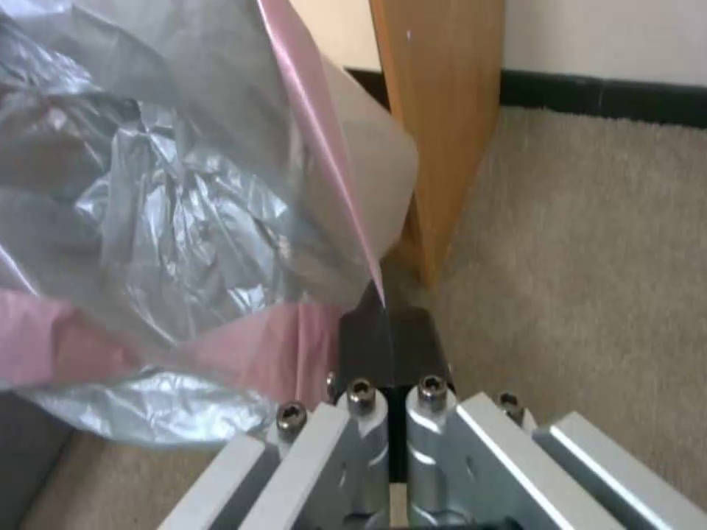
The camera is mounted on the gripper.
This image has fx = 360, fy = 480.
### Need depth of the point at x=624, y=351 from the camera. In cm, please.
It's 44.9 centimetres away.

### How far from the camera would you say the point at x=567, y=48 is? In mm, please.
About 568 millimetres from the camera.

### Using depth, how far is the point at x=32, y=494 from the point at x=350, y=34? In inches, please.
Estimated: 28.4 inches.

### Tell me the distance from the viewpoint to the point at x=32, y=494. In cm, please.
Roughly 57.8 centimetres.

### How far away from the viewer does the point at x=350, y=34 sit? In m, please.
0.324 metres.

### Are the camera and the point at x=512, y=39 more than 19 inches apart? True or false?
True.

